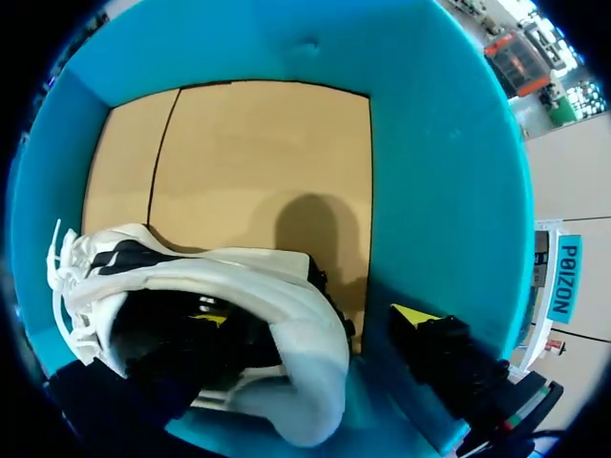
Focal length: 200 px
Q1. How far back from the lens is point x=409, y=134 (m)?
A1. Approximately 0.114 meters.

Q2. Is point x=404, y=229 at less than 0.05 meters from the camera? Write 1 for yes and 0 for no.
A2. 0

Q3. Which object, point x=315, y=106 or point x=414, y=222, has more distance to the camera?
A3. Probably point x=315, y=106.

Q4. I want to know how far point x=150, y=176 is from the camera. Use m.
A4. That's 0.139 meters.

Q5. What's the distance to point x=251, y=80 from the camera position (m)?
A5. Maybe 0.154 meters.

